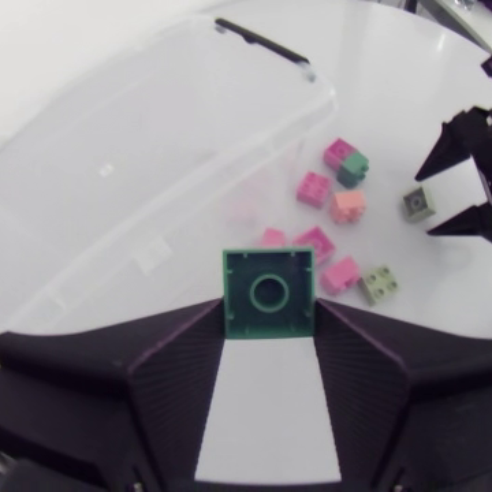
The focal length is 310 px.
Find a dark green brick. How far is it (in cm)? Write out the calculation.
Location: (269, 290)
Edge pixels: (223, 294), (313, 292)
Size in pixels = √((313 − 223)² + (294 − 292)²) = 90 px
True size ≈ 3.1 cm
Distance from the camera = focal length × true size / size in pixels = 310 × 3.1 / 90 = 10.7 cm
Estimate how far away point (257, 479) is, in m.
0.22
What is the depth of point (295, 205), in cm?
35.0
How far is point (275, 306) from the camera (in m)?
0.10
